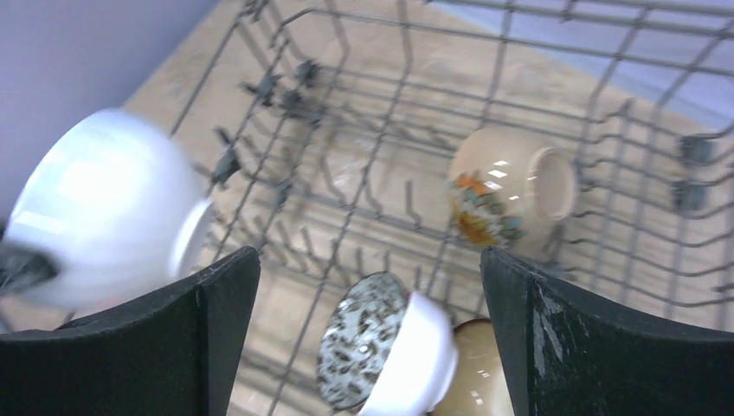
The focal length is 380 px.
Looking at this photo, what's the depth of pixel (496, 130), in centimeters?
33.3 cm

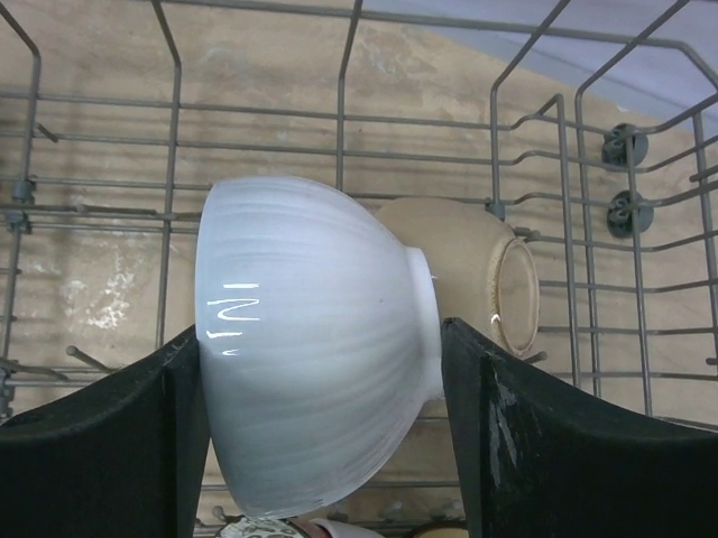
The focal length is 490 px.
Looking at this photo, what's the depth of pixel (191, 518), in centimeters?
10.8 cm

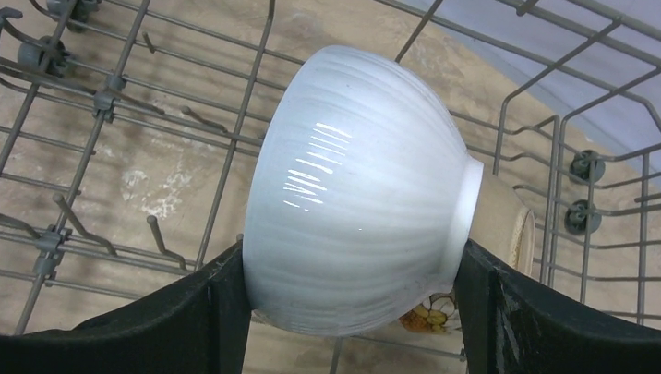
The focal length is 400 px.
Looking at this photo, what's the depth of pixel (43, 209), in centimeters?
29.9 cm

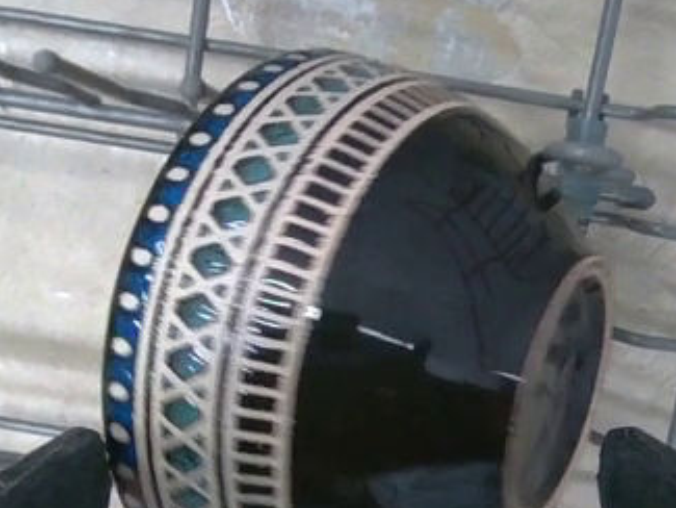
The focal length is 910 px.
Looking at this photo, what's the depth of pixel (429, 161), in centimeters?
15.0 cm

